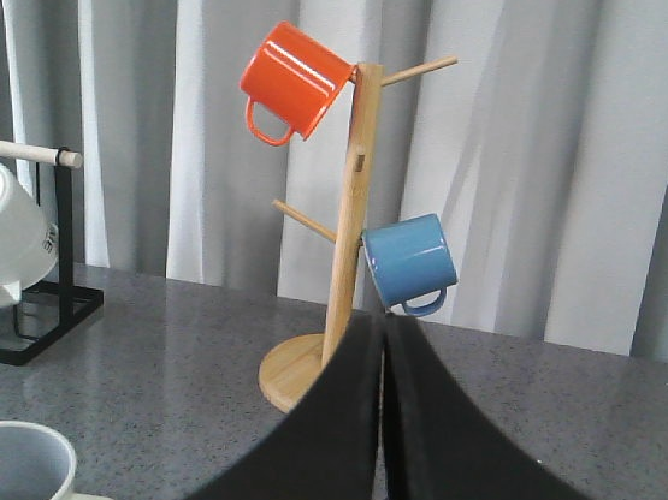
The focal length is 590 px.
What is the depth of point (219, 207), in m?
0.694
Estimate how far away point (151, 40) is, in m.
0.660
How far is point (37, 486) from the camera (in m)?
0.313
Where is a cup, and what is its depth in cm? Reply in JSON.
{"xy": [407, 253], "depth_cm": 49.3}
